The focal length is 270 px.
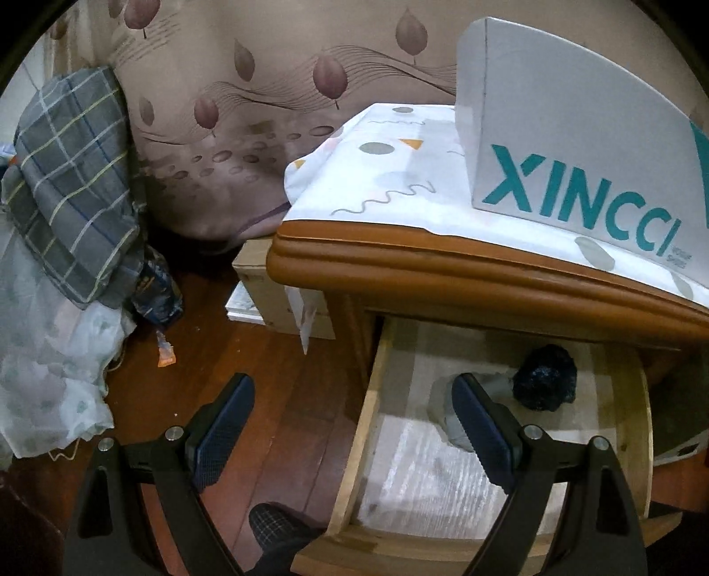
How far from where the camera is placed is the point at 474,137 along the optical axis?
0.13 metres

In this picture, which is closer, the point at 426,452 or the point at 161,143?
the point at 426,452

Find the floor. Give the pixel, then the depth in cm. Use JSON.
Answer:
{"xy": [284, 381], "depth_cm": 60.3}

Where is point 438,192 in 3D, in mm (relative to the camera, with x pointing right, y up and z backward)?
(54, 69, -158)

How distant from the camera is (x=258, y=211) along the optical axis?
22.83 inches

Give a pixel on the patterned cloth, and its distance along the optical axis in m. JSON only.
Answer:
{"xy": [381, 177], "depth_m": 0.173}

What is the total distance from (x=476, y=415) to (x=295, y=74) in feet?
1.70

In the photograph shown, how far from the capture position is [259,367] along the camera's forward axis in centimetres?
63.3

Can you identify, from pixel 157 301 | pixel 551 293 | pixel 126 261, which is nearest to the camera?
pixel 551 293

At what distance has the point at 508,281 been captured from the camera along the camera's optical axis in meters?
0.12

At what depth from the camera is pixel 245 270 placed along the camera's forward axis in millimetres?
520

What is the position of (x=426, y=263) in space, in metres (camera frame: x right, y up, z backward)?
(0.035, 0.018, -0.128)

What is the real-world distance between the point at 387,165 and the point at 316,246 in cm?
10.0

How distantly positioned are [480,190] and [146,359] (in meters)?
0.93

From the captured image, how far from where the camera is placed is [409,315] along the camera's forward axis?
0.679 feet

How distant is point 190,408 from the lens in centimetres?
56.4

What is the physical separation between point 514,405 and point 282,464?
1.480 feet

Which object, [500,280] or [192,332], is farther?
[192,332]

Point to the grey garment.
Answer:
(448, 414)

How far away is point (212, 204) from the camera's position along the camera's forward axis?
1.935ft
